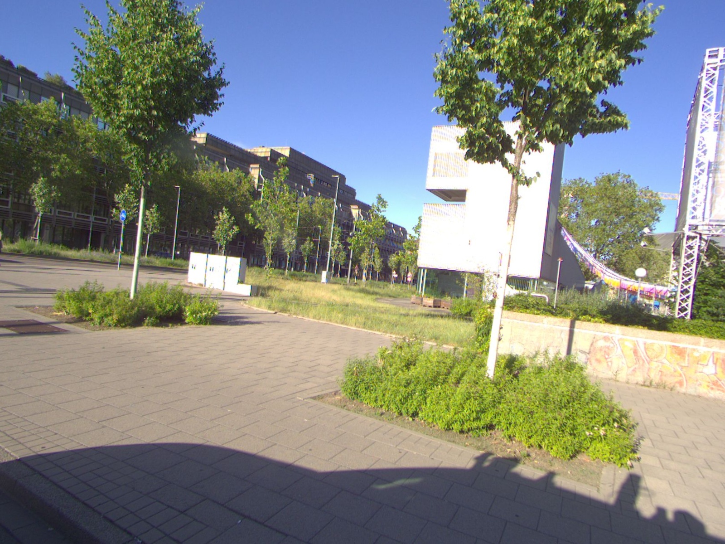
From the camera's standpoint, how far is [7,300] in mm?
9356

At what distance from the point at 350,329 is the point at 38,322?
19.6ft

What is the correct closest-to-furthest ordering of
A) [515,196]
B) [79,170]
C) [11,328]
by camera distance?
[515,196]
[11,328]
[79,170]

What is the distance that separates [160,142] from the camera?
910 centimetres

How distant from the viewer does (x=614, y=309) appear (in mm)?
14229

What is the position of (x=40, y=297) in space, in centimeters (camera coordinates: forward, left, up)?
(1051, 740, -56)

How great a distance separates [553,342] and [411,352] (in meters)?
3.76

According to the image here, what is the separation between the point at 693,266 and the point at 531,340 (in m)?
7.75

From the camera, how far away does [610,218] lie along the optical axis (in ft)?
210

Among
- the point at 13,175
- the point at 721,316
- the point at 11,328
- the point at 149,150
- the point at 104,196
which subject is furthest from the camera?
the point at 104,196

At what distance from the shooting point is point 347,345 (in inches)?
325

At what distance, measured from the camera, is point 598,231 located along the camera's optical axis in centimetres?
6395

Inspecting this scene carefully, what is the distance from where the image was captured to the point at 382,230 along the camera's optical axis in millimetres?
37195

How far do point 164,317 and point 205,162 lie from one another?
127 inches

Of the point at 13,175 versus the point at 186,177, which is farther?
the point at 13,175

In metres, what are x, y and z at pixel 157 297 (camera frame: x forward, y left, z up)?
(8.56, 3.87, -0.47)

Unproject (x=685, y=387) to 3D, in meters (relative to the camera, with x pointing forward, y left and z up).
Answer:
(7.21, -5.37, -1.84)

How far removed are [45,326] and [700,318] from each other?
16.9m

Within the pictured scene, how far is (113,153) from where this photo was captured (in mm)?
56569

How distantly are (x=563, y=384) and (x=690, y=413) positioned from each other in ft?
9.62

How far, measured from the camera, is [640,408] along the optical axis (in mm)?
5890

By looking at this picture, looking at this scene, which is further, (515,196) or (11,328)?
(11,328)

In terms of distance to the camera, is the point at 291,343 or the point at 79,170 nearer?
the point at 291,343
